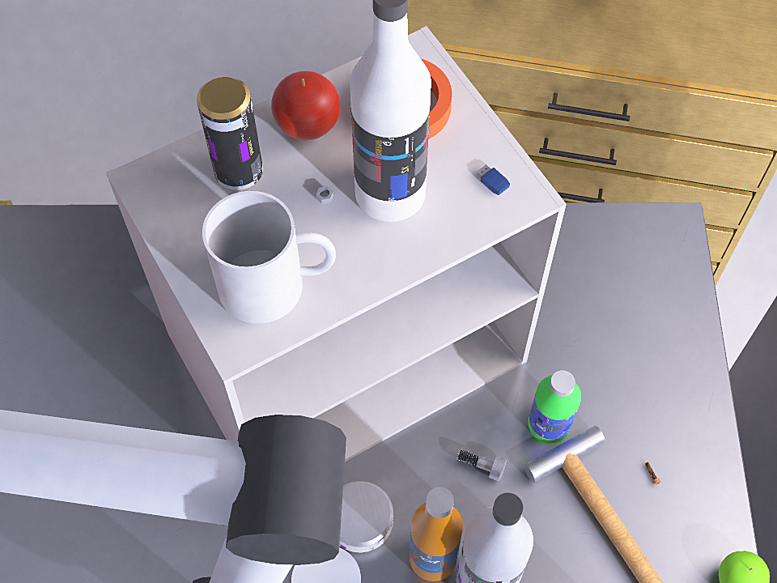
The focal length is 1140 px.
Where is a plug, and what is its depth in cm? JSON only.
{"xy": [493, 180], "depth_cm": 122.0}
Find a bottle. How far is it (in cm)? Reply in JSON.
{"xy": [554, 407], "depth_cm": 142.0}
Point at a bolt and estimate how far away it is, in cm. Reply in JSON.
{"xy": [485, 463], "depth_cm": 147.3}
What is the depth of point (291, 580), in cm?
141.9
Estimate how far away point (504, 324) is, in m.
1.55
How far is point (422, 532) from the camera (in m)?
1.29
